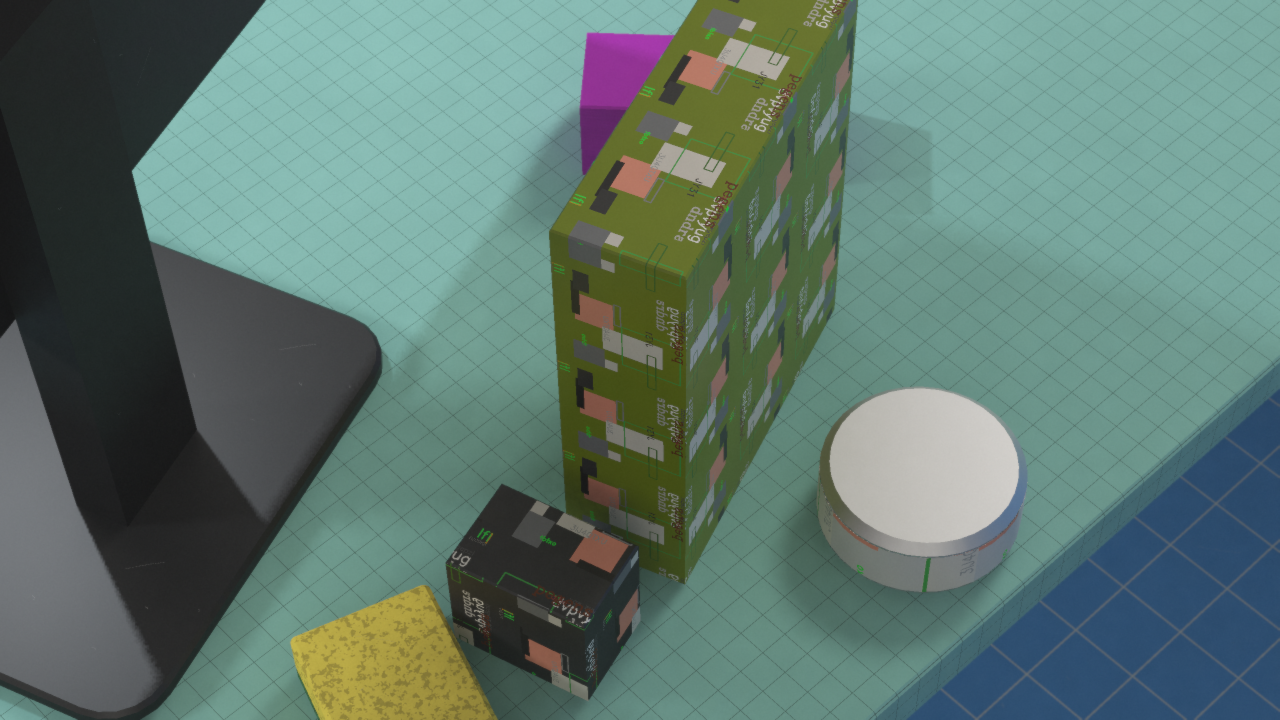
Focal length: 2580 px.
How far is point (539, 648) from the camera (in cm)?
101.5
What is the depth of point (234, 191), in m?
1.194
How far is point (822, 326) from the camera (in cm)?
113.6
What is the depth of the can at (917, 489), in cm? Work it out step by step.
Physical size ≈ 8.3 cm
Edge pixels: (818, 480), (1024, 499)
Size in the image = sqrt((1024 - 818)^2 + (499 - 480)^2) = 207 px
Depth = focal length * physical size / size in the image = 2580 * 8.3 / 207 = 103.4 cm
